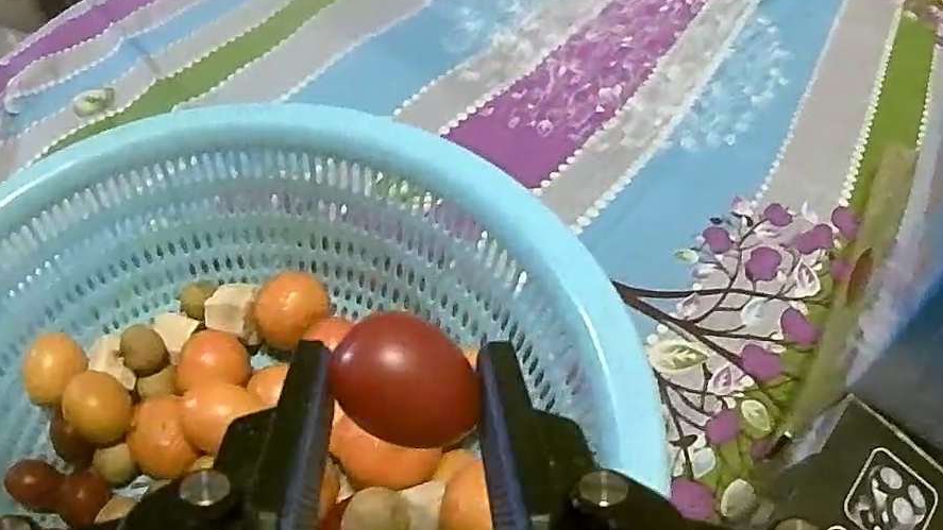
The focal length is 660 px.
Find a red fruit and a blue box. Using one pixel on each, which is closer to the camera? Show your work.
Red fruit: at (402, 379), depth ≈ 11.0 cm
Blue box: at (939, 360), depth ≈ 15.4 cm
Depths: 11.0 < 15.4
Answer: red fruit
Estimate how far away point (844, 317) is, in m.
0.265
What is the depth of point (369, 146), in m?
0.304
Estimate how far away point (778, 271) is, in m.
0.327
